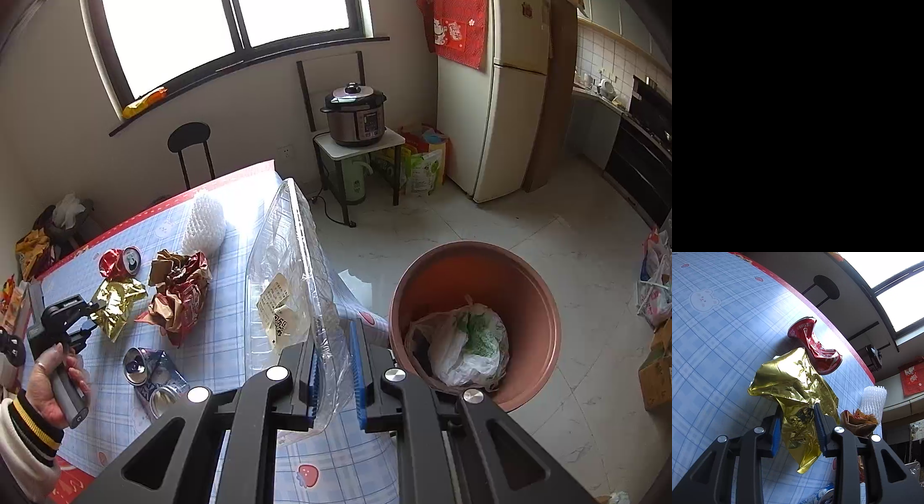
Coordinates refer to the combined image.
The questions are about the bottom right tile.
How much distance separates the camera from the crumpled gold foil wrapper at (x=794, y=393) (m)?
It's 0.104m away.
How much distance separates the camera from pixel (x=884, y=375) (m)?
About 1.518m.
How far from the camera would you say the crushed red can at (x=814, y=349) is (m)?
0.158m from the camera.
distance camera pixel (x=702, y=329)
(in m)
About 0.119m.
Could you estimate how far pixel (x=848, y=335) is from the camera (m)?
Approximately 1.225m.
Need to know if pixel (x=777, y=276) is further from the camera than pixel (x=767, y=479).
Yes.
What distance separates pixel (x=891, y=381) from the camera (m)?
Its depth is about 1.306m.
